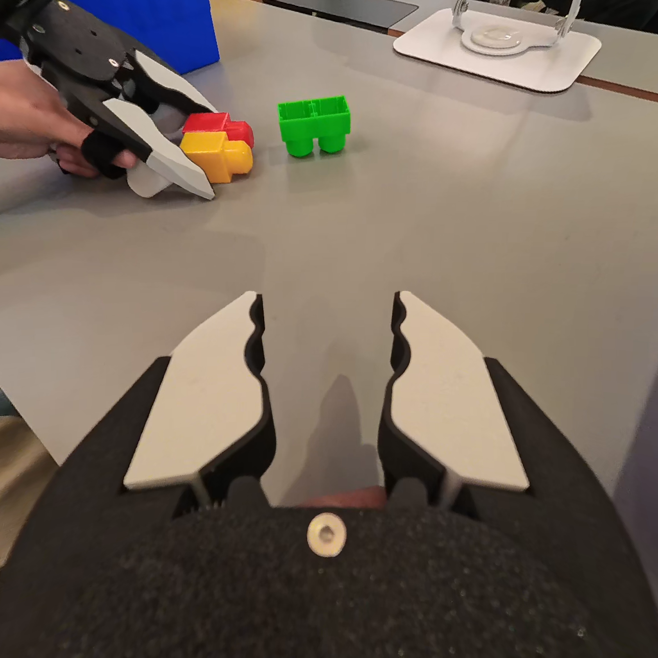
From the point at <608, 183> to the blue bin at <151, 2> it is 19 inches.
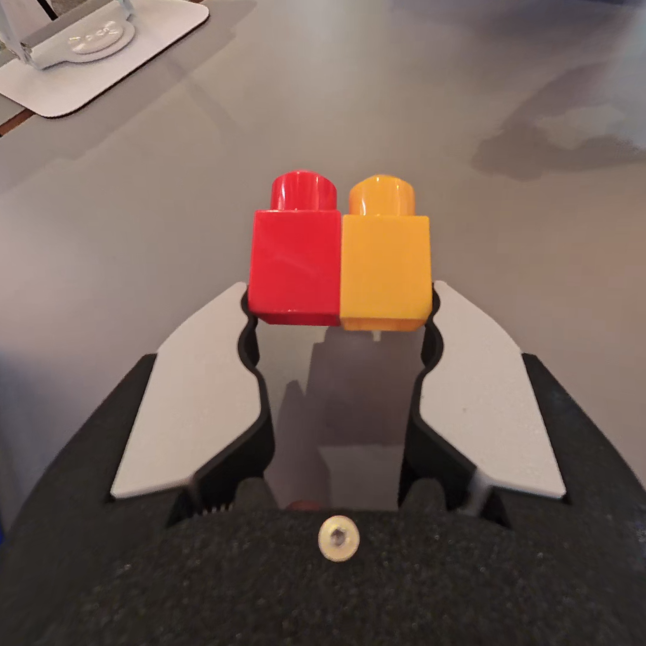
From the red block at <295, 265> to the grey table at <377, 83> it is 10 inches.
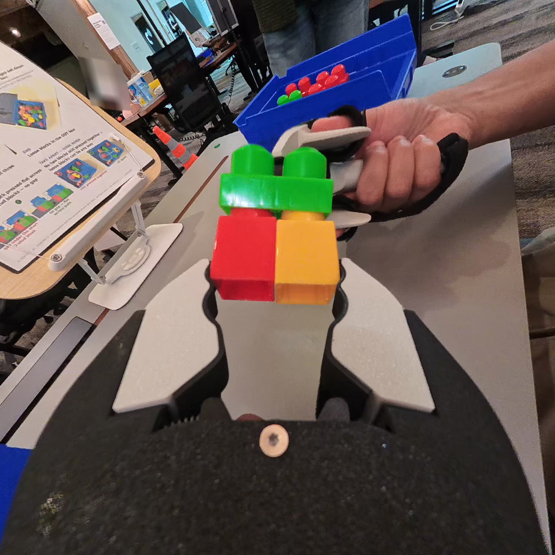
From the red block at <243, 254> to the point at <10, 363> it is 120 inches.
